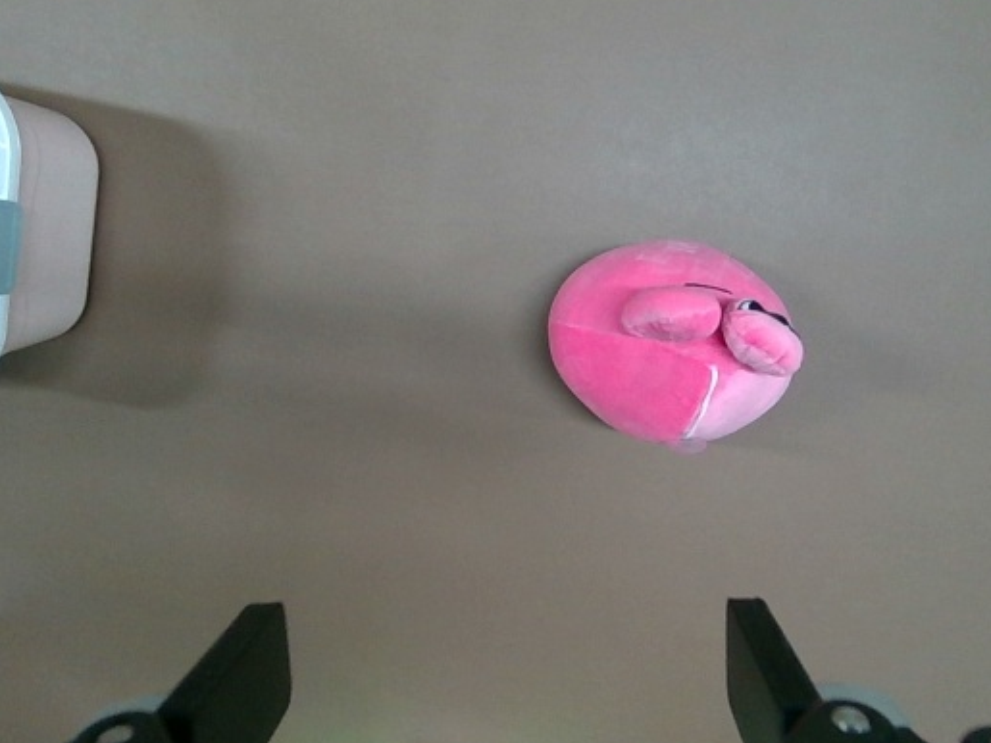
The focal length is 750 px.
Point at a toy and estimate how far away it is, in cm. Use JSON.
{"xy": [668, 339], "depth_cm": 47.8}
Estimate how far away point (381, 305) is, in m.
0.646
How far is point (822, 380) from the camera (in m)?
0.644
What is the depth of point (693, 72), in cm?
60.7
